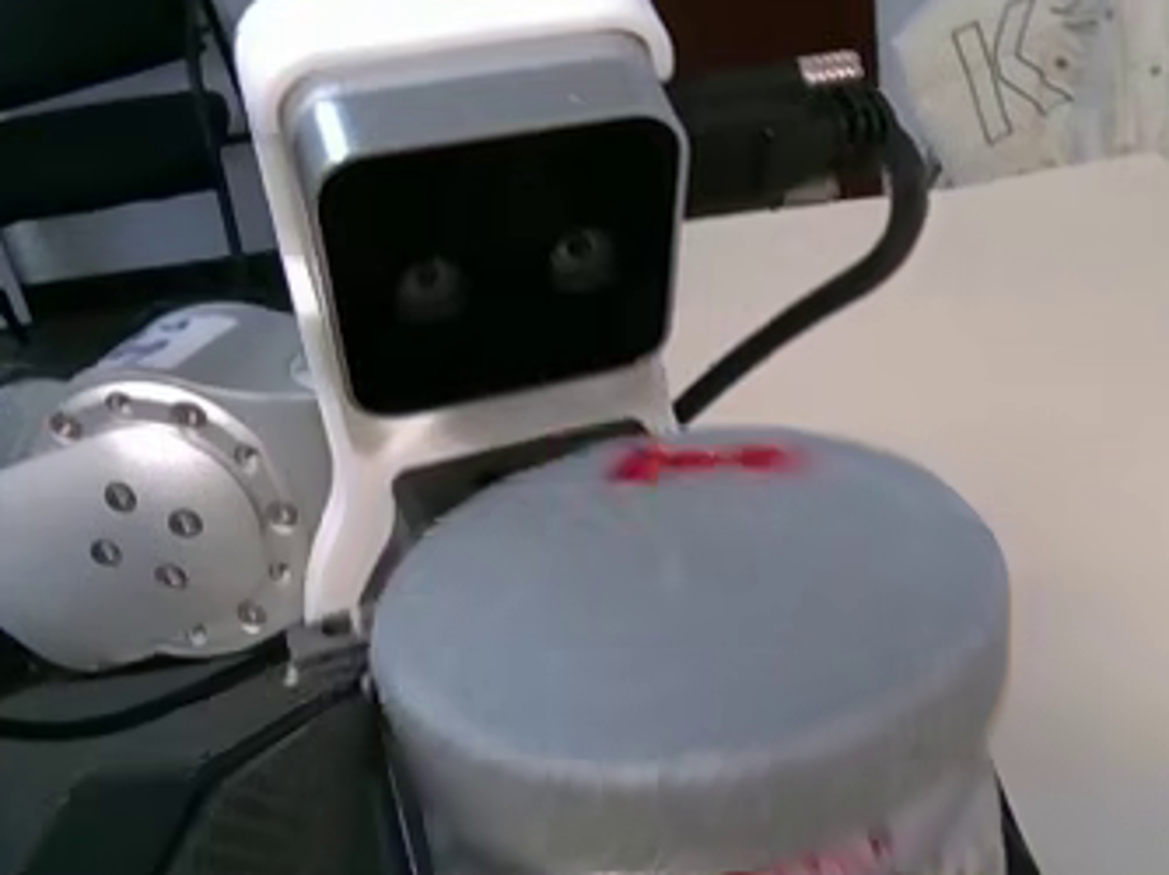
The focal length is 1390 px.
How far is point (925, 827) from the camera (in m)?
0.101
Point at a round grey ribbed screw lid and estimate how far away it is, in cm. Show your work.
Location: (687, 652)
Edge pixels: (372, 651), (1006, 651)
Span in the image = 1006 − 372 = 634 px
Actual span ≈ 4.7 cm
Distance = focal length × actual span / span in the image = 1390 × 4.7 / 634 = 10.3 cm
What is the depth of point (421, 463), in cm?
18.1
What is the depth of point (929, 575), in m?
0.104
